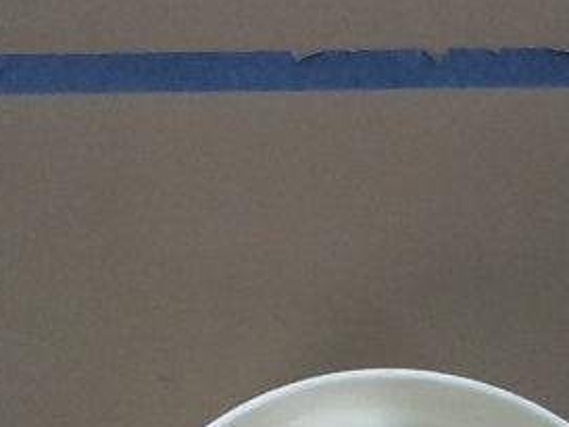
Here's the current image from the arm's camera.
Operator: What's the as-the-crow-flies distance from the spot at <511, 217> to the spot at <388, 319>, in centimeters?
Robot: My estimate is 3.7 centimeters.
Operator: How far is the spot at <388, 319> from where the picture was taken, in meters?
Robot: The depth is 0.223 meters.
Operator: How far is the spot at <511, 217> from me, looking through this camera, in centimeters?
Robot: Roughly 22.6 centimeters.
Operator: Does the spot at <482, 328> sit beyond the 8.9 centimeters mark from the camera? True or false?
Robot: true
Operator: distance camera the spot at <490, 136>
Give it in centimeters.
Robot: About 22.8 centimeters from the camera.
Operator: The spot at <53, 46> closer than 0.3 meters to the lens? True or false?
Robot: true
